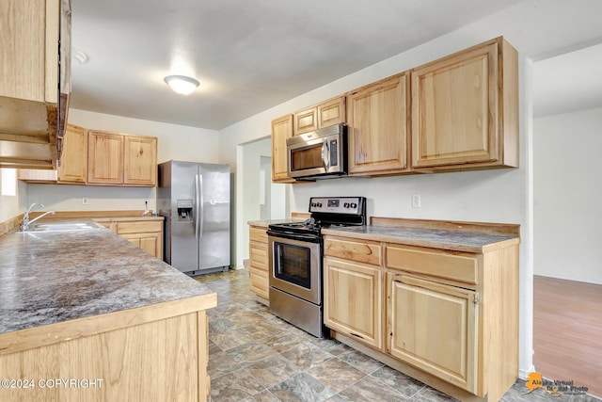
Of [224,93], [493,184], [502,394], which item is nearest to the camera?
[502,394]

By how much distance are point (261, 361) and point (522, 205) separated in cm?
200

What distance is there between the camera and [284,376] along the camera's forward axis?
2004 mm

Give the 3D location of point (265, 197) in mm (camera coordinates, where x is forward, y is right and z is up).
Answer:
(7160, -803, 86)

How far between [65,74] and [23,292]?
0.60m

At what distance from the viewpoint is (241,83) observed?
10.9 feet

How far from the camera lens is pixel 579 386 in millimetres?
1841

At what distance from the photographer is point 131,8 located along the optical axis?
203 centimetres

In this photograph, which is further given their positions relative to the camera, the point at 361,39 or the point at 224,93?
the point at 224,93

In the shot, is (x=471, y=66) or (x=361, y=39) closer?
(x=471, y=66)

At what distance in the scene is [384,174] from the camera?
8.44ft

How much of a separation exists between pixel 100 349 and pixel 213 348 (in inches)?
71.7

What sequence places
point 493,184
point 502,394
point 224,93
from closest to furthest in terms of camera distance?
point 502,394 → point 493,184 → point 224,93

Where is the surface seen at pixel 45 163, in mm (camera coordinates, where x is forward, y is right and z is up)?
(1880, -1526, 225)

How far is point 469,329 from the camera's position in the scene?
1640mm

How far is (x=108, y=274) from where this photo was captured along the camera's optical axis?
1076mm

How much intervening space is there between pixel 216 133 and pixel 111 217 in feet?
7.09

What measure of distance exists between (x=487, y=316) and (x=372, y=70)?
7.31ft

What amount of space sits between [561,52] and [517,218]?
3.43 ft

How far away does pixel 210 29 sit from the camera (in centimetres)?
229

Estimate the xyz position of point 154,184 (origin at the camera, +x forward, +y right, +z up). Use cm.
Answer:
(469, -218, 24)

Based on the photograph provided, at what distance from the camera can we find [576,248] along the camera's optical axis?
4.22m

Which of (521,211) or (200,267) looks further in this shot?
(200,267)
